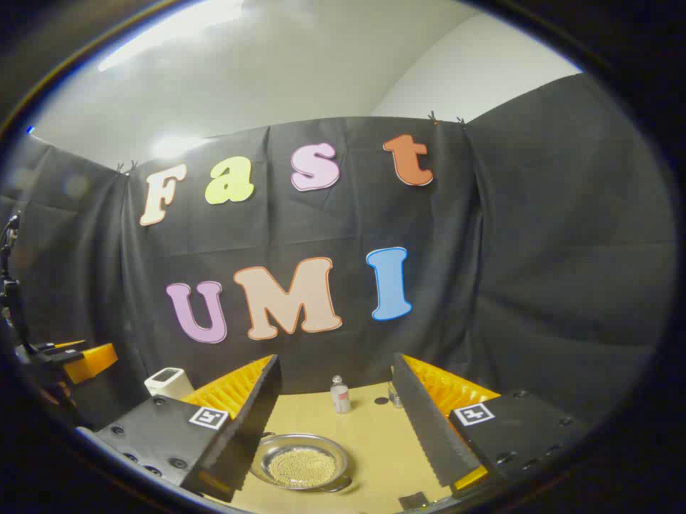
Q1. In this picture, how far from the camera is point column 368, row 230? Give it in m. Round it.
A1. 0.81 meters.

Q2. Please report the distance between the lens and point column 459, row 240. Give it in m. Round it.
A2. 0.81 meters.

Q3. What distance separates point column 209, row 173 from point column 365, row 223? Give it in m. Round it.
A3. 0.66 meters.

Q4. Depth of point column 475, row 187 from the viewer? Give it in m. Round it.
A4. 0.82 meters.

